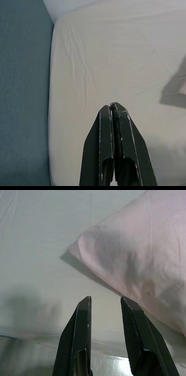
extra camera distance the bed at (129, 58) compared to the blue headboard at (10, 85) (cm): 14.4
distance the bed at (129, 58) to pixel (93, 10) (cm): 41.5
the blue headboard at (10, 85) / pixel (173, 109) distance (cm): 39.7
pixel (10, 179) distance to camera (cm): 32.0
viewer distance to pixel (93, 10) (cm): 78.7
